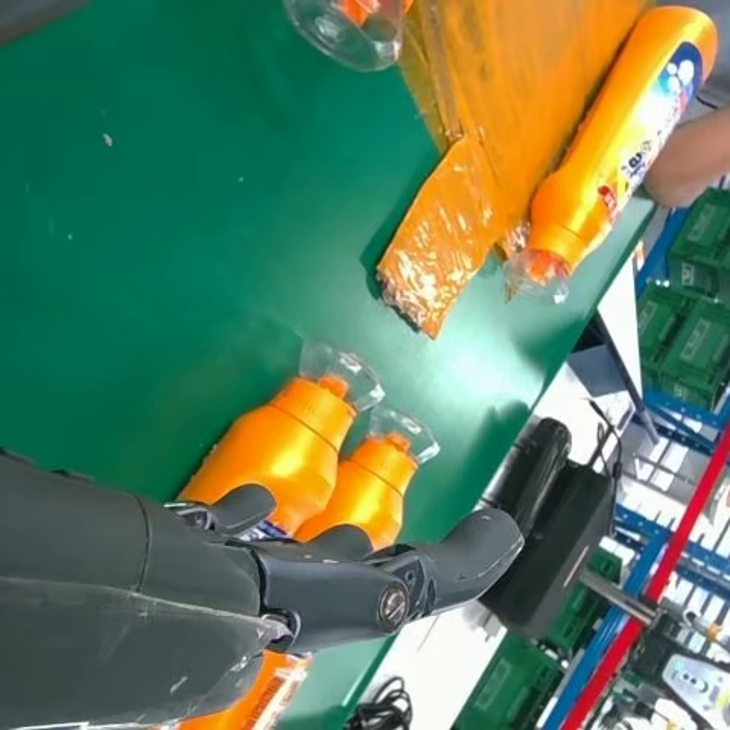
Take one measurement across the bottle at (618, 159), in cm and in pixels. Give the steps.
True size ≈ 6.8 cm
Edges: (577, 134), (643, 174)
Size in the image = √((643 - 577)² + (174 - 134)²) = 77 px
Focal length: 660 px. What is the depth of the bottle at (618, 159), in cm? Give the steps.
Depth = focal length · true size / size in the image = 660 · 6.8 / 77 = 58.3 cm
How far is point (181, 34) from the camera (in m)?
0.29
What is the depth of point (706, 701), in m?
3.05
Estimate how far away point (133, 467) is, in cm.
36.7
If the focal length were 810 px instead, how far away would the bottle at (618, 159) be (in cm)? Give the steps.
Depth = focal length · true size / size in the image = 810 · 6.8 / 77 = 71.5 cm
